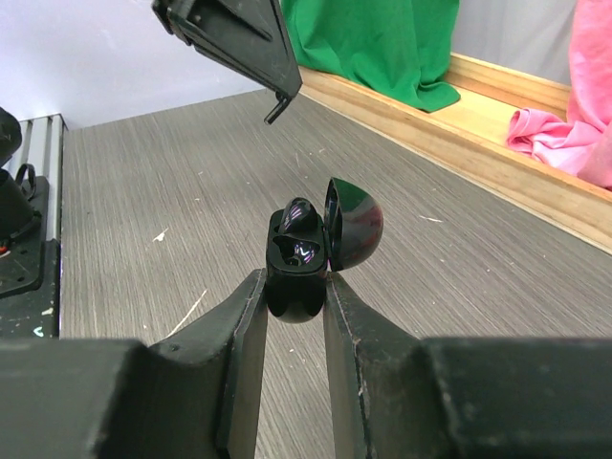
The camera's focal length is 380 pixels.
point x=386, y=184 vs point x=104, y=308 farther - Point x=386, y=184
sensor-to-point x=342, y=28 distance - 58 centimetres
less depth (point x=201, y=380 vs point x=337, y=256) - Point x=201, y=380
